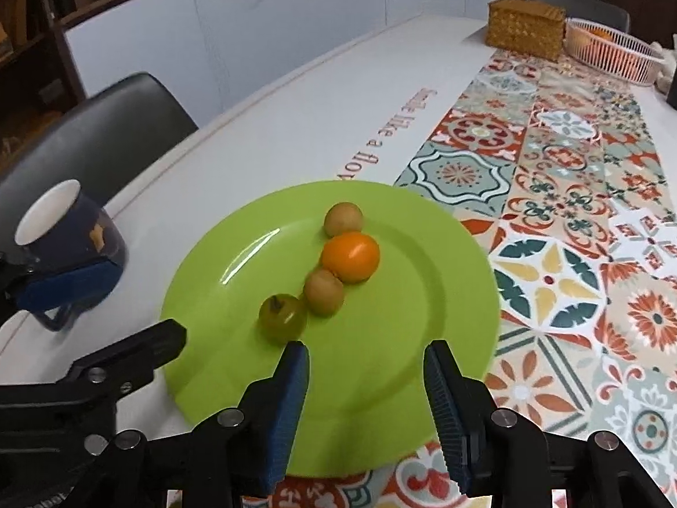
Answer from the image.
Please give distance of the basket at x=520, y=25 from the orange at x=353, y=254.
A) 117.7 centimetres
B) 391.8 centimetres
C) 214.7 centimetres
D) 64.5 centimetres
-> D) 64.5 centimetres
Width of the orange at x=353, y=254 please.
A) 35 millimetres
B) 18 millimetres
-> A) 35 millimetres
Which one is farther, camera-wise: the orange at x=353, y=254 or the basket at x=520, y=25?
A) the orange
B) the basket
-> B) the basket
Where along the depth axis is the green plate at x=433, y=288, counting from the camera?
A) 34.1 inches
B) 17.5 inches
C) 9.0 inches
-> C) 9.0 inches
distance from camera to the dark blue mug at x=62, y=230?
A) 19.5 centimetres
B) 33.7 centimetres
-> A) 19.5 centimetres
